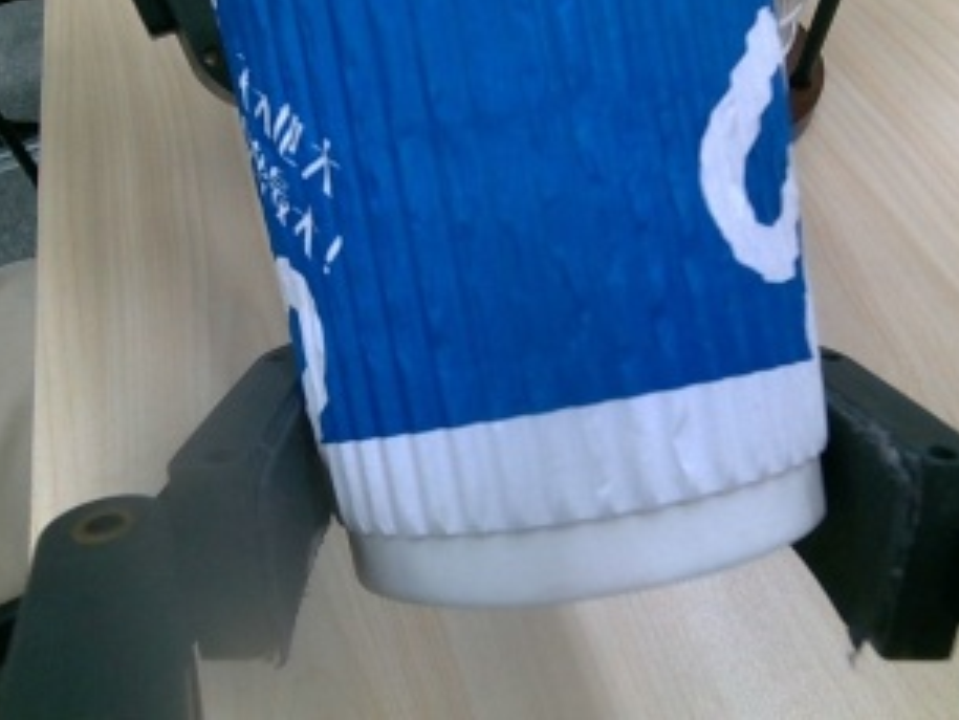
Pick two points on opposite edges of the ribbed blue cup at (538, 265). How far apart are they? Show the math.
True span ≈ 5.3 cm
Edges: (284, 296), (799, 234)
Apparent span = √((799 - 284)² + (296 - 234)²) = 519 px
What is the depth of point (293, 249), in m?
0.069
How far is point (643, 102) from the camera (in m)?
0.061
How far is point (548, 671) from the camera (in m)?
0.169
